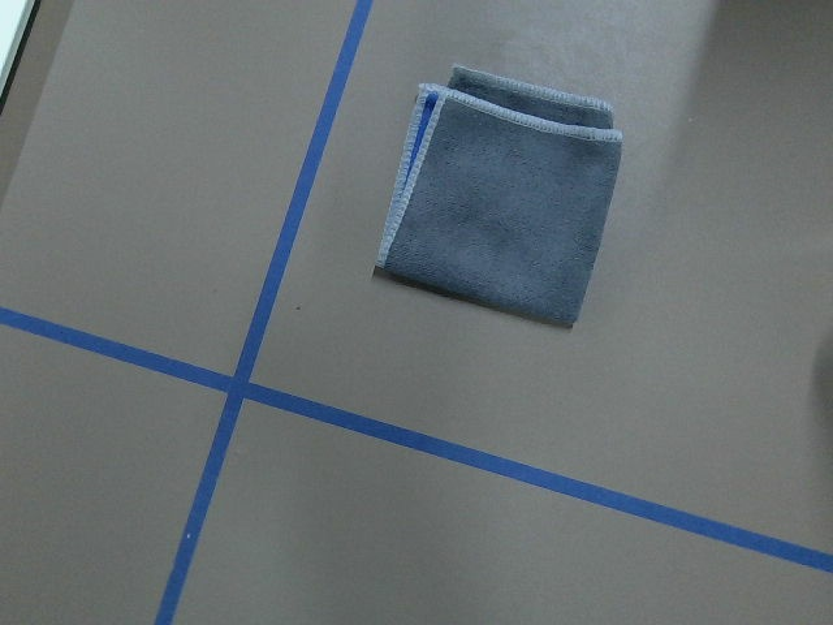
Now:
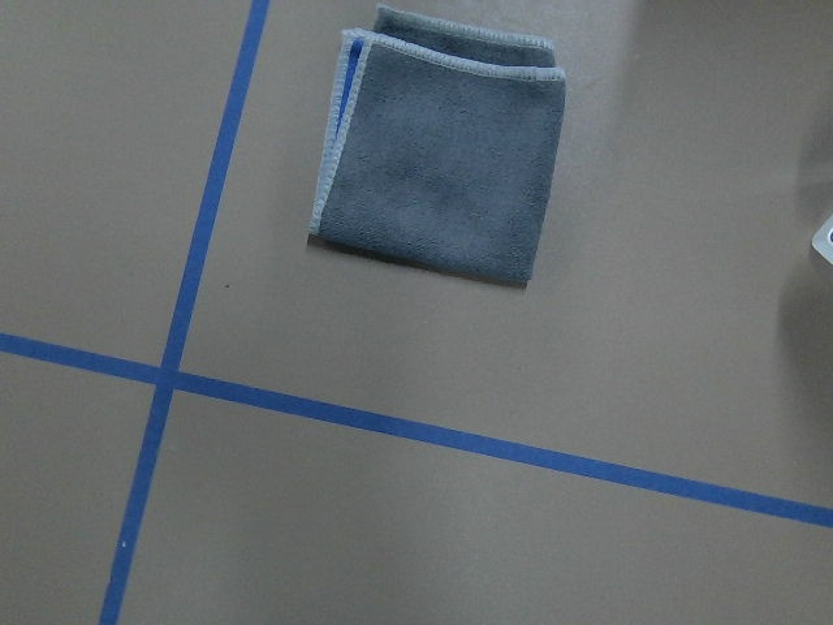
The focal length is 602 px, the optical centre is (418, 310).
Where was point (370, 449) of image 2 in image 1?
[417, 468]
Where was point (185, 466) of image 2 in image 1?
[248, 469]
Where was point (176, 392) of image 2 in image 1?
[245, 401]
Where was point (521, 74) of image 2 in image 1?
[580, 133]
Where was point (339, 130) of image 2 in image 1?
[409, 174]
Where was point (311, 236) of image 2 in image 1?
[377, 268]
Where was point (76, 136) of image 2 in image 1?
[174, 163]
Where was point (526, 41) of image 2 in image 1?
[587, 102]
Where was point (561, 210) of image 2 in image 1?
[610, 259]
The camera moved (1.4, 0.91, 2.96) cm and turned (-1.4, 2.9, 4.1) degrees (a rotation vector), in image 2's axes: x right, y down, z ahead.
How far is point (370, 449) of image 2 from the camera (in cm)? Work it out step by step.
In image 1: (417, 468)
Lens distortion: small
With the camera's turn undone = (417, 468) rotated by (1.4, -2.9, -4.1) degrees = (397, 453)
Disparity in x = 397 - 370 = 27 px
Pixels from centre = 397 - 418 = -21 px
Depth = (focal length * move right - pixels from centre * move ahead) / disparity = (602 * 1.4 - (-21) * 2.96) / 27 = (842.8 - (-62.16)) / 27 = 904.96 / 27 = 33.5 cm
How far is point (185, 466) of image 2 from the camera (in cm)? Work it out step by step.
In image 1: (248, 469)
Lens distortion: small
With the camera's turn undone = (248, 469) rotated by (1.4, -2.9, -4.1) degrees = (227, 469)
Disparity in x = 227 - 185 = 42 px
Pixels from centre = 227 - 418 = -191 px
Depth = (focal length * move right - pixels from centre * move ahead) / disparity = (602 * 1.4 - (-191) * 2.96) / 42 = (842.8 - (-565.36)) / 42 = 1408.16 / 42 = 33.5 cm
